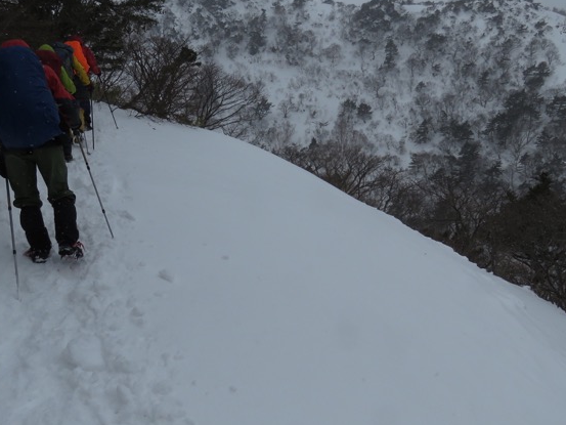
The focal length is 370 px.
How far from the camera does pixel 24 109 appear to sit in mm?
2725

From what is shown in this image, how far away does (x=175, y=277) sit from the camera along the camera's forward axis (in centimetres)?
326

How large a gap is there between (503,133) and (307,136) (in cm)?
3924

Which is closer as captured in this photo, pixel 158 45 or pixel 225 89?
pixel 158 45

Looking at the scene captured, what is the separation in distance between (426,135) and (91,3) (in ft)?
240

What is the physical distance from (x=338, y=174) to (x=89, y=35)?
13454 millimetres

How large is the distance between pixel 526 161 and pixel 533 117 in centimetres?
1516

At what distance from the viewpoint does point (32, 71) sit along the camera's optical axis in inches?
110

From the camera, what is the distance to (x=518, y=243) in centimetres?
1508

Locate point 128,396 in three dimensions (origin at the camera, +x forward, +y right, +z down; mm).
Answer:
(2240, -885, 1048)

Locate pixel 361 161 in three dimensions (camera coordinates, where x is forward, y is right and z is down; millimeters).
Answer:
(21873, 4798, -3185)

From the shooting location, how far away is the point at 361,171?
20870mm

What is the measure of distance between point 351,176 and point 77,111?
747 inches

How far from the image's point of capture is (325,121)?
77.2 m

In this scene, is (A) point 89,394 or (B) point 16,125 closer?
(A) point 89,394

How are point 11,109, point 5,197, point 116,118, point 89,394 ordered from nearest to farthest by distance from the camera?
point 89,394 < point 11,109 < point 5,197 < point 116,118

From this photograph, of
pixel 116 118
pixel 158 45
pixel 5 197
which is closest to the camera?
pixel 5 197

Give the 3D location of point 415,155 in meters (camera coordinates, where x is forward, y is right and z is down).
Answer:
(64.27, 23.71, -10.51)

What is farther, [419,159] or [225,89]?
[419,159]

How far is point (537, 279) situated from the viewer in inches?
575

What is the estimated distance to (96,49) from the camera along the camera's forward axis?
11889mm

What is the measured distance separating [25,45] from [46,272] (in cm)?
180

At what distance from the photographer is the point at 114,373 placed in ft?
7.77
